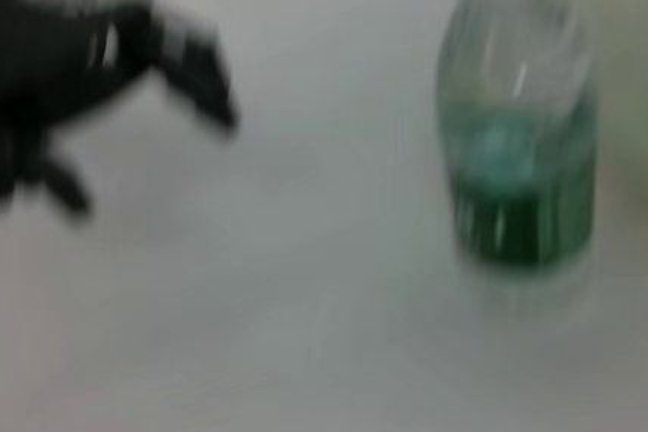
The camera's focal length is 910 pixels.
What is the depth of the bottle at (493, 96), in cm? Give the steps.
Actual size ≈ 5.5 cm
Edge pixels: (437, 103), (591, 84)
Apparent size = √((591 - 437)² + (103 - 84)²) = 155 px
Depth = focal length · actual size / apparent size = 910 · 5.5 / 155 = 32.3 cm
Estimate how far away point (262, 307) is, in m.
0.416
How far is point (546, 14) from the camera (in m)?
0.307
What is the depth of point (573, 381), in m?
0.366
